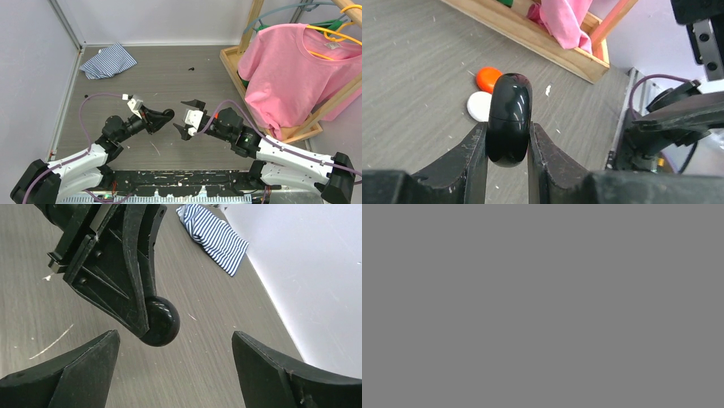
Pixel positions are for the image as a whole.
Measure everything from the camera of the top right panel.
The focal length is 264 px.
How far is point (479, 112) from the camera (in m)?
0.367
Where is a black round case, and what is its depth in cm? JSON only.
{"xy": [509, 117], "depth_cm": 11.8}
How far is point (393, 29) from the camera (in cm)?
41.4
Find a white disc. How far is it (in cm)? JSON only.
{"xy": [478, 106], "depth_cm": 37.1}
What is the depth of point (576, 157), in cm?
41.6
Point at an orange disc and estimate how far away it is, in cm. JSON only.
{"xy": [489, 77], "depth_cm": 41.3}
